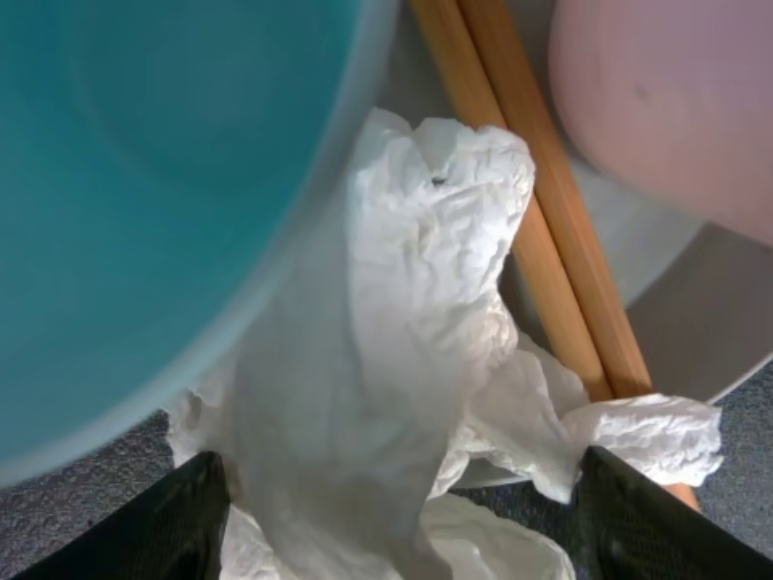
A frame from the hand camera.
In the wrist camera image, pointing straight at the crumpled white tissue located at (392, 340) requires the gripper to move up.
To land the fingertips on the brown chopsticks located at (551, 242), translate the gripper 1.1 in to the right, 1.4 in up and 1.0 in forward.
The gripper-frame vertical offset from the gripper line to the light-blue cup located at (70, 211) comes out to 1.5 in up.
Going by the hand-eye camera, the hand must shift toward the pale plate located at (728, 324) up.
Projected onto the approach axis, the distance from the fingertips to the light-blue cup located at (70, 211) comes to 1.4 in.
The lateral offset of the light-blue cup located at (70, 211) from the gripper fingertips is 2.8 in to the left.
